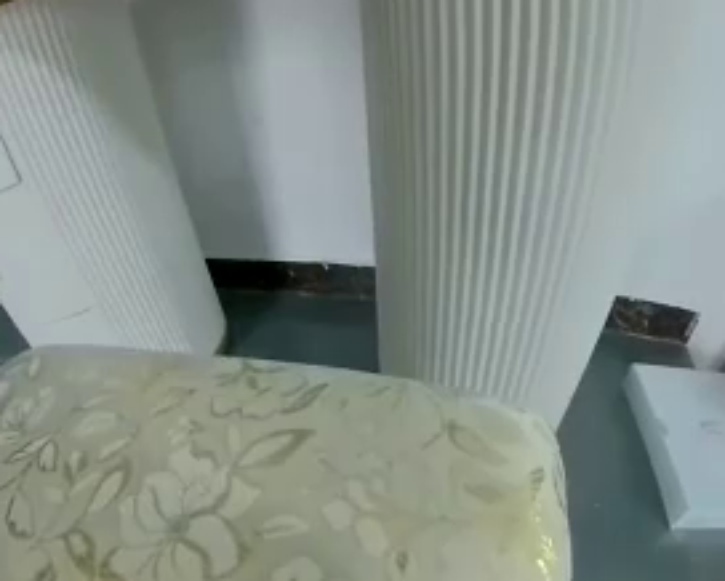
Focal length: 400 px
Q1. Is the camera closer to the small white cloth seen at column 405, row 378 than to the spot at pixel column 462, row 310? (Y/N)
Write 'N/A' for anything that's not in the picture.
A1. N/A

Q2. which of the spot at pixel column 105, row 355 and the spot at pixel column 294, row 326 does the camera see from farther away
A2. The spot at pixel column 294, row 326

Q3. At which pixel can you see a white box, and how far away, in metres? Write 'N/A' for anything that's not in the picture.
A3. column 707, row 446, 0.532 m

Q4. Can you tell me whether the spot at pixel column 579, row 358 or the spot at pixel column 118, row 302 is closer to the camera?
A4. The spot at pixel column 579, row 358

